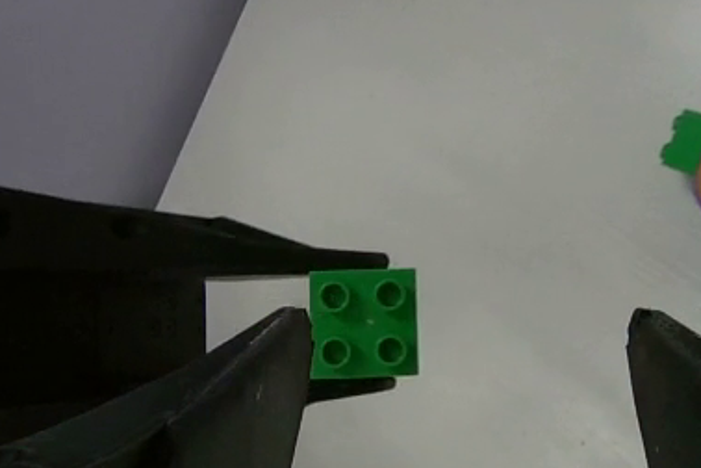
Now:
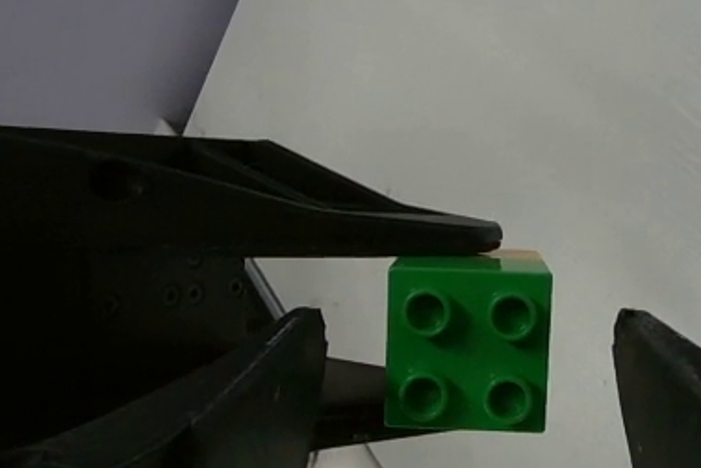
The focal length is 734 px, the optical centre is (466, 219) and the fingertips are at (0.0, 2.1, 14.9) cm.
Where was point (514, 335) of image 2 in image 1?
[392, 307]
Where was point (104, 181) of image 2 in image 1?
[120, 227]
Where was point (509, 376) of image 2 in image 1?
[390, 334]
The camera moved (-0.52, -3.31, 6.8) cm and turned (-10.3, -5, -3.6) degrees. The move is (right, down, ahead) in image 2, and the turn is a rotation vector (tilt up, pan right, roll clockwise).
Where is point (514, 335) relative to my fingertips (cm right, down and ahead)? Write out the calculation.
In image 1: (392, 307)
Lens distortion: small
With the camera's turn undone = (392, 307) rotated by (10.3, 5, 3.6) degrees = (455, 172)
Shift in y = 172 − 335 = -163 px
Pixels from centre = 172 − 219 = -47 px
Depth = (focal length × move down − pixels from centre × move ahead) / shift = (734 × (-3.31) − (-47) × 6.8) / (-163) = (-2429.54 − (-319.6)) / (-163) = -2109.94 / (-163) = 12.9 cm
Right of the camera = (x − centre x) × depth / focal length = (514 − 466) × 12.9 / 734 = 0.8 cm
Down from the camera = (y − centre y) × depth / focal length = (335 − 219) × 12.9 / 734 = 2.0 cm
Offset = (right, down, depth) − fingertips = (0.8, 2.0, 12.9) − (0.0, 2.1, 14.9) = (0.8, -0.1, -2.0) cm
If I closed now, would that point be between the fingertips? maybe
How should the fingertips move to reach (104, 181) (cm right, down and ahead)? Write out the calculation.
In image 1: (120, 227)
Lens distortion: small
With the camera's turn undone = (120, 227) rotated by (10.3, 5, 3.6) degrees = (195, 76)
Shift in y = 76 − 181 = -105 px
Pixels from centre = 76 − 219 = -143 px
Depth = (focal length × move down − pixels from centre × move ahead) / shift = (734 × (-3.31) − (-143) × 6.8) / (-105) = (-2429.54 − (-972.4)) / (-105) = -1457.14 / (-105) = 13.9 cm
Right of the camera = (x − centre x) × depth / focal length = (104 − 466) × 13.9 / 734 = -6.9 cm
Down from the camera = (y − centre y) × depth / focal length = (181 − 219) × 13.9 / 734 = -0.7 cm
Offset = (right, down, depth) − fingertips = (-6.9, -0.7, 13.9) − (0.0, 2.1, 14.9) = (-6.9, -2.8, -1.0) cm
If I closed now, would that point be between the fingertips? no
